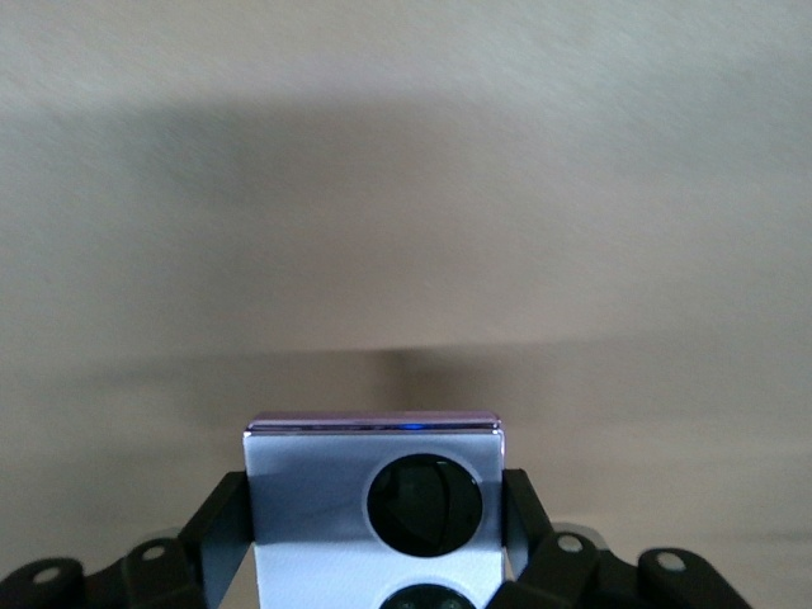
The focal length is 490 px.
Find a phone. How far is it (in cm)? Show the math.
Pixel: (376, 506)
Edge pixels: (253, 510), (500, 510)
Span in the image = 500 − 253 = 247 px
Real span ≈ 6.9 cm
Distance from the camera = focal length × real span / span in the image = 490 × 6.9 / 247 = 13.7 cm
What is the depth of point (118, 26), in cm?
15.8
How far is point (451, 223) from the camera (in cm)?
17.9
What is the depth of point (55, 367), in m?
0.207
